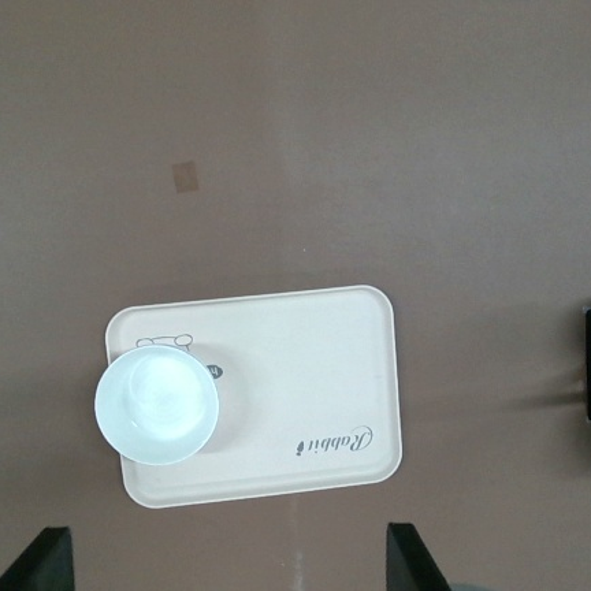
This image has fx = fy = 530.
Side to side, the width of the white bowl at pixel (156, 400) is about 12.0 cm.
